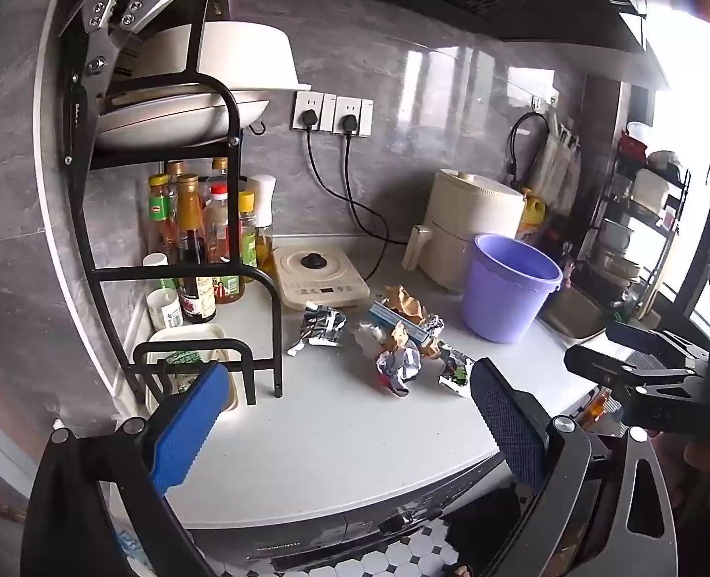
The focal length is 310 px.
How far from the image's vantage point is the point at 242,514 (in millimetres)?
241

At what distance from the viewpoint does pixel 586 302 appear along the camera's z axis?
0.793m

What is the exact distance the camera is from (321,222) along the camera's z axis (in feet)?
2.382

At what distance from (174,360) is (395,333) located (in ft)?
1.037

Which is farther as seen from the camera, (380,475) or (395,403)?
(395,403)

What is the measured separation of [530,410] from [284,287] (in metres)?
0.526

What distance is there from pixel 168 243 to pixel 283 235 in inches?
12.84

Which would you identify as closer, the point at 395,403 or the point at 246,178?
the point at 395,403

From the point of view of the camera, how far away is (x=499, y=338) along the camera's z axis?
0.542 meters

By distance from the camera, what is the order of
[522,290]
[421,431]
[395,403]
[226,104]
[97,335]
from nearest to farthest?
[226,104], [97,335], [421,431], [395,403], [522,290]

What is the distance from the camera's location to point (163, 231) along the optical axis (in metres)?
0.403

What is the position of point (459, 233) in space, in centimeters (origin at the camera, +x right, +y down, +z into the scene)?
(22.8, -11.8, 62.5)

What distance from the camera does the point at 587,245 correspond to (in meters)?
0.868

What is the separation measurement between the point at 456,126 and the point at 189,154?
707 millimetres

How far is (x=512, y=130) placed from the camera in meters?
0.744

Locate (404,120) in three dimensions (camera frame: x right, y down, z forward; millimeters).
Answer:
(121, -400, 642)

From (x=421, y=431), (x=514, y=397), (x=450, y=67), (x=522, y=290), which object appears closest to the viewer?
(x=514, y=397)

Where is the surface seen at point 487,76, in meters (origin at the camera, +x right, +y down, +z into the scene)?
(0.370, -0.575, 0.626)

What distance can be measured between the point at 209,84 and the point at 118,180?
0.251 meters

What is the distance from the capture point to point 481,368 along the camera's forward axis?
0.105 m

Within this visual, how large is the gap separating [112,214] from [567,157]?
117.8 cm

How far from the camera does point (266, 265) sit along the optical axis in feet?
2.150

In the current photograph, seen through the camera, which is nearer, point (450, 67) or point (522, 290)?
point (522, 290)
